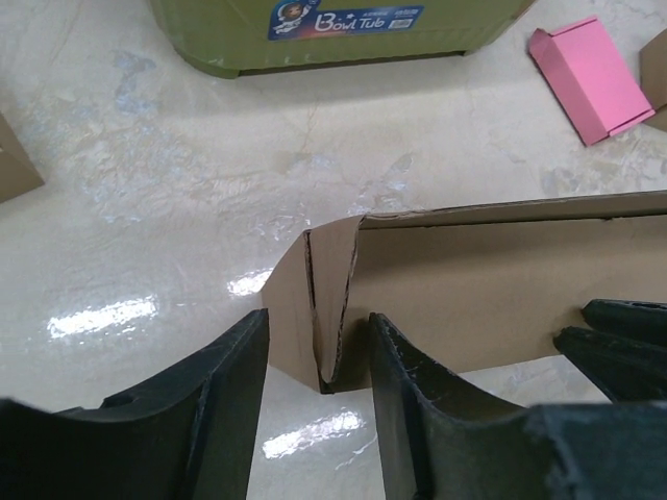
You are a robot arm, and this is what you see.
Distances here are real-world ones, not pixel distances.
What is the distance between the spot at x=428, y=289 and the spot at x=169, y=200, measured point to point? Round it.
24 cm
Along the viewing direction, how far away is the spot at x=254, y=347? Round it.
12 cm
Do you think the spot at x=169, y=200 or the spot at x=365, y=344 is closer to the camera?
the spot at x=365, y=344
